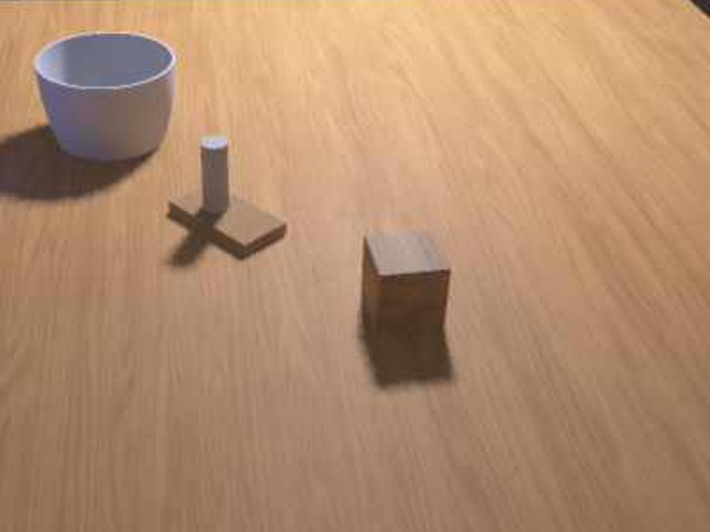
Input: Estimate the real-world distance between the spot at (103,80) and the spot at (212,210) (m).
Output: 0.20 m.
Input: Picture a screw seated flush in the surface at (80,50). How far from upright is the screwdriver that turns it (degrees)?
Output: 87 deg.
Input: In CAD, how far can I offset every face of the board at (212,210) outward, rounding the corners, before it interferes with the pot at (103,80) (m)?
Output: 0.07 m.
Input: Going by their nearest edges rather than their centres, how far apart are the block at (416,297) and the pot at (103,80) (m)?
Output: 0.23 m.
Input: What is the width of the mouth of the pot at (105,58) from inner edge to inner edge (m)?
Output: 0.10 m.
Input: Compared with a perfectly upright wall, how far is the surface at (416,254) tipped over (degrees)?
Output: 90 deg.
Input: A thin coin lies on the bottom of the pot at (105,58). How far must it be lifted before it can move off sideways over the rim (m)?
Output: 0.06 m.
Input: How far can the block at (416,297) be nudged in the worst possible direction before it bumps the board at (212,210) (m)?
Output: 0.08 m.
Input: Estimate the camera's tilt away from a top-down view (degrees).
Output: 54 deg.
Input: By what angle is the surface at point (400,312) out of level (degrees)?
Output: 90 deg.
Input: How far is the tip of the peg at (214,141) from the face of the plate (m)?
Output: 0.05 m.
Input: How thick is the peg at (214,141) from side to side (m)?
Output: 0.02 m.
